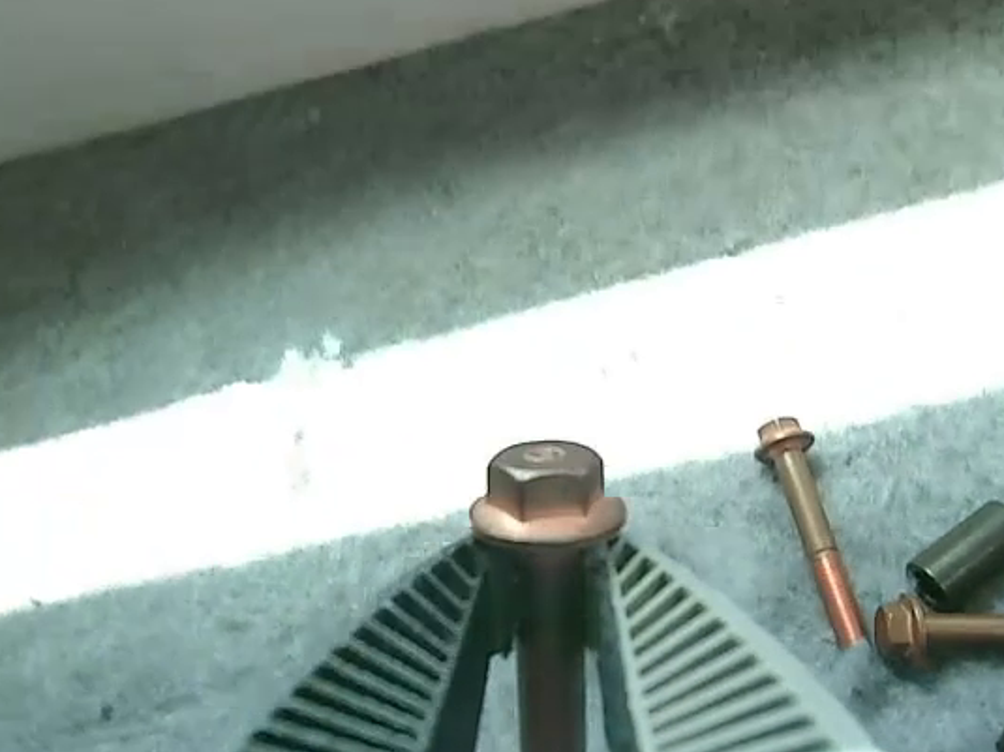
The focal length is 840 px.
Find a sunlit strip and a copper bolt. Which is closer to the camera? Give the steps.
Sunlit strip: at (952, 299), depth ≈ 31.0 cm
Copper bolt: at (785, 445), depth ≈ 27.6 cm
Comparison: 27.6 < 31.0
Closer to the camera: copper bolt
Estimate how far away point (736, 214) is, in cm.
34.6
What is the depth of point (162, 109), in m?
0.428
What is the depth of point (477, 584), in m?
0.114
